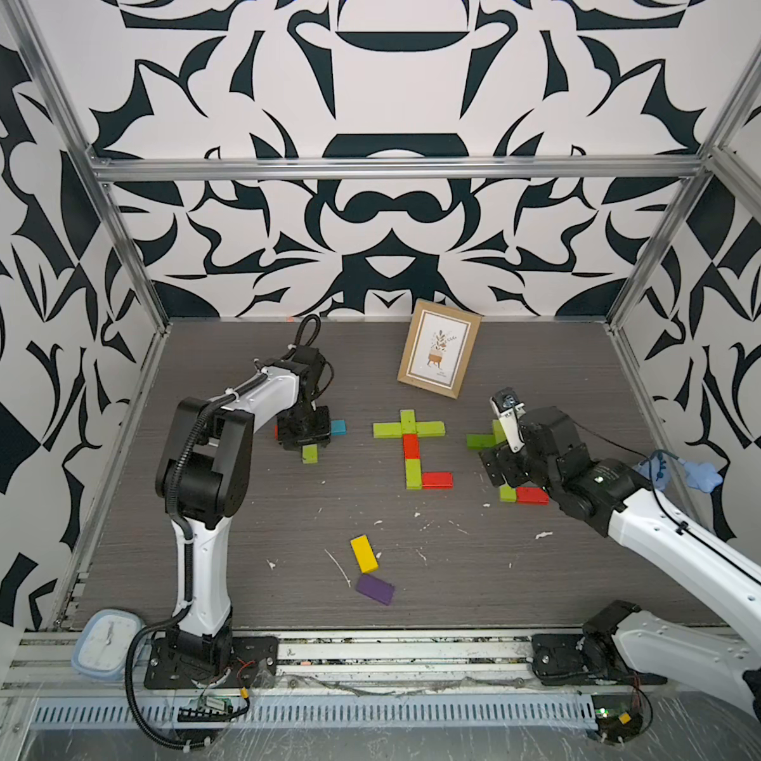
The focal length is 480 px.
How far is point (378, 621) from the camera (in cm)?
80.0
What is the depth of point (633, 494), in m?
0.55
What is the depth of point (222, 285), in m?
1.19
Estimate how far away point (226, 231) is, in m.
1.07
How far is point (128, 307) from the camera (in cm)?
113.9
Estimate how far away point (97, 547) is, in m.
0.88
